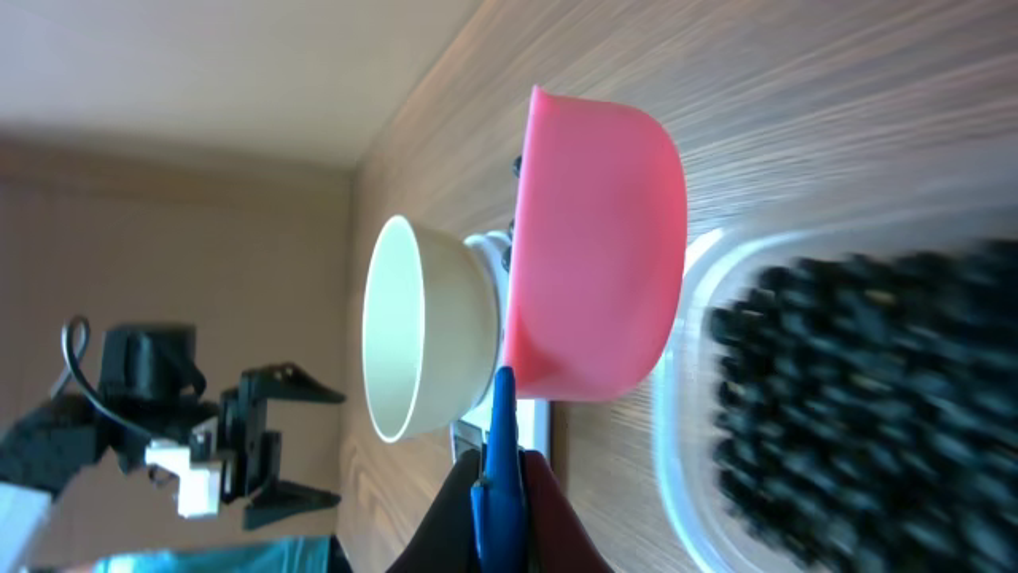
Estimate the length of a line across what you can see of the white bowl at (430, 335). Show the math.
Real span ≈ 13.6 cm
Edge pixels: (429, 229), (429, 430)
Span in pixels = 430 − 229 = 201 px
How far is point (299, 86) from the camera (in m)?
0.736
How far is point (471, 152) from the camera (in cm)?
53.0
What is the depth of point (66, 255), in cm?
90.2
